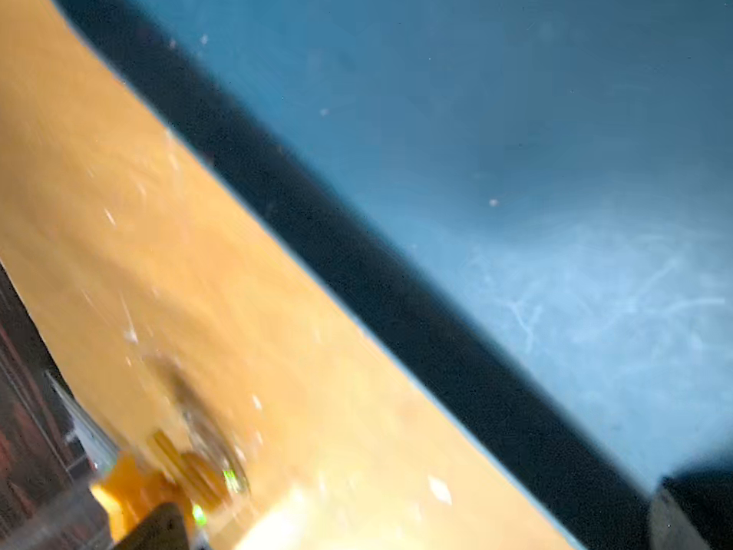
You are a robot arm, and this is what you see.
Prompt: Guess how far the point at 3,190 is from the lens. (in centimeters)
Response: 37.7

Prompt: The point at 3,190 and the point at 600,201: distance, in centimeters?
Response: 41.8

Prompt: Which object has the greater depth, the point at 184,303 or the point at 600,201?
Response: point at 184,303

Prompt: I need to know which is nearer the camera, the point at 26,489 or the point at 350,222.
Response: point at 350,222

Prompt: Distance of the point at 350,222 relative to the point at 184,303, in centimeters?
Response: 14.5

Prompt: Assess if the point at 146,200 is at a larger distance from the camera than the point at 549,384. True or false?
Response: True.

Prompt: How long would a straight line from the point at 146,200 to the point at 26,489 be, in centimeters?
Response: 72.0

